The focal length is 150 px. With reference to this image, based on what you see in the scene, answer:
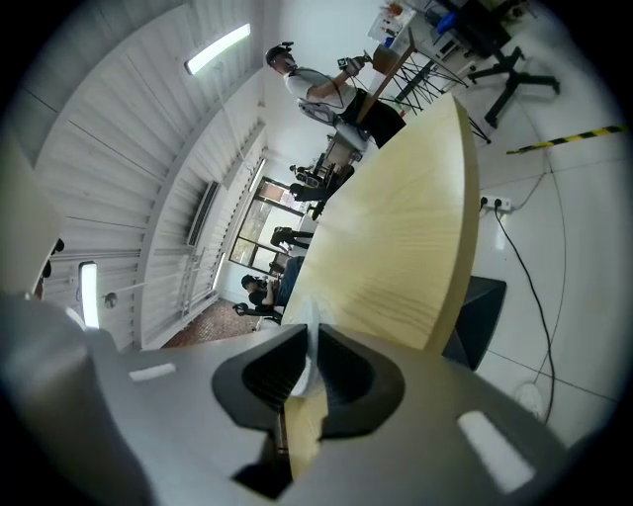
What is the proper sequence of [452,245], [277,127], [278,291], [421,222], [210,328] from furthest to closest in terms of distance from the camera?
[277,127] → [210,328] → [278,291] → [421,222] → [452,245]

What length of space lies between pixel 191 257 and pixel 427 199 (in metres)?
4.05

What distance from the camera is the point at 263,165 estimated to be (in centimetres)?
475.1

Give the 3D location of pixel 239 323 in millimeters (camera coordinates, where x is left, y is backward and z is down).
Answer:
(2162, -3806, 2092)

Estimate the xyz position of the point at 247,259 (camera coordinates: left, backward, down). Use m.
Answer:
(2.396, -5.074, 0.290)

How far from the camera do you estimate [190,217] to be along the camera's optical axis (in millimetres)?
2579

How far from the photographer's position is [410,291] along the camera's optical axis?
0.375 feet

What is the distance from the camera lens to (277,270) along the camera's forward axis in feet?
15.92

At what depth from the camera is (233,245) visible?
496.6 centimetres

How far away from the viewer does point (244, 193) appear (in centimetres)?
477.3

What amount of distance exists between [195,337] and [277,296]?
2.59 m

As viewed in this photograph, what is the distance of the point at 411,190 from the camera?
0.15 metres

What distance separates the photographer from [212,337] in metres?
2.79

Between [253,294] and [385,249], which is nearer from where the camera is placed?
[385,249]

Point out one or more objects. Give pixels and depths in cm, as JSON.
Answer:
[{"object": "bench", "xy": [396, 237], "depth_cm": 15.9}]

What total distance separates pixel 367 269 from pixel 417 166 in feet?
0.50

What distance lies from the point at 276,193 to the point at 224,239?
2440 mm

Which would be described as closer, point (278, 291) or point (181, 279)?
point (278, 291)
